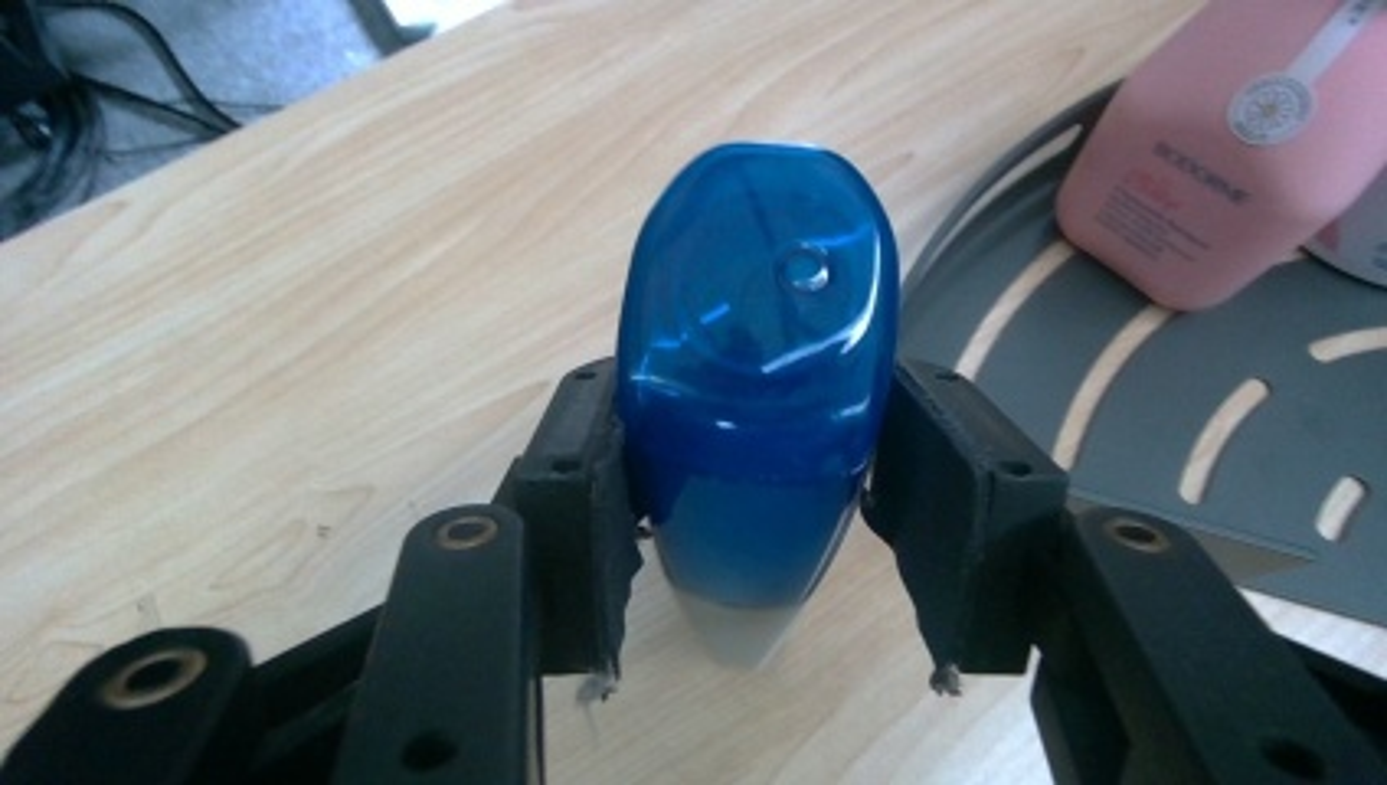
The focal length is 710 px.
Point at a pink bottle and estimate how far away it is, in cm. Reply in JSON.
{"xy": [1228, 148], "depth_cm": 19.6}
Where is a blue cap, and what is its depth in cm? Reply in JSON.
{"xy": [754, 328], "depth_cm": 8.7}
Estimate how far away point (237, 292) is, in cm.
28.8
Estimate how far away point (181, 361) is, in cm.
27.7
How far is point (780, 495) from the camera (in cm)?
9.2
